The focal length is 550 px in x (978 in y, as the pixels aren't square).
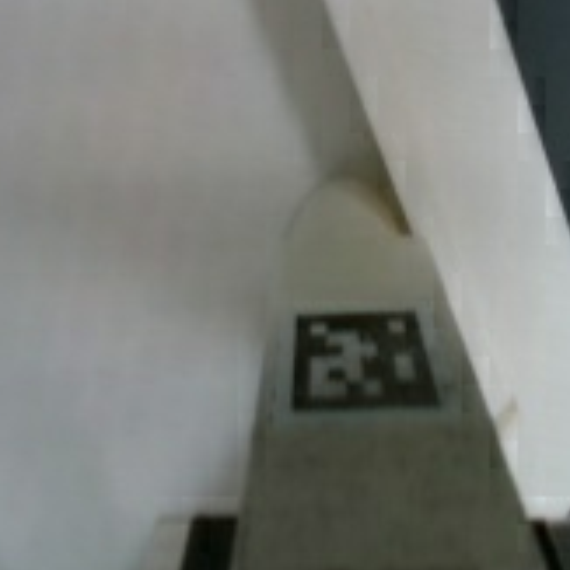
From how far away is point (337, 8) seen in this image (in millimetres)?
102

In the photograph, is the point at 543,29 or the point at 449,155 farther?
the point at 543,29

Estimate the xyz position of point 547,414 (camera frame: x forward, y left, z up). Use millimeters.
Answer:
(117, -57, -16)

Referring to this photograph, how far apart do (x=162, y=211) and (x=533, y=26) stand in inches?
3.65

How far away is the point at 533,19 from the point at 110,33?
9.9cm

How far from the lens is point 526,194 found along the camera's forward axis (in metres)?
0.108

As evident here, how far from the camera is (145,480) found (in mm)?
151

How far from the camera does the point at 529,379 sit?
116 millimetres

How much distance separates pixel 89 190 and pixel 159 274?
19 millimetres

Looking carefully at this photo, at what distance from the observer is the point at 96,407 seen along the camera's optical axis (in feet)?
0.484

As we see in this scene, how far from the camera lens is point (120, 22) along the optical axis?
0.128 m

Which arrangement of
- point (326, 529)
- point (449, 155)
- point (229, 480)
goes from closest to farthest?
point (326, 529)
point (449, 155)
point (229, 480)

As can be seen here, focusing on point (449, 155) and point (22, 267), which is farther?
point (22, 267)

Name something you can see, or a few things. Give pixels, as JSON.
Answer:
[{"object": "tagged leg", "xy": [365, 407]}]

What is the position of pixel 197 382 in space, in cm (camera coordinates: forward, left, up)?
(14.5, 2.2, -1.4)

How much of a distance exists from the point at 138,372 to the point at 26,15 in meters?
0.053

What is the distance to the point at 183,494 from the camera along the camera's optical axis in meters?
0.152

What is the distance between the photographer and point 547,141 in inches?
5.25
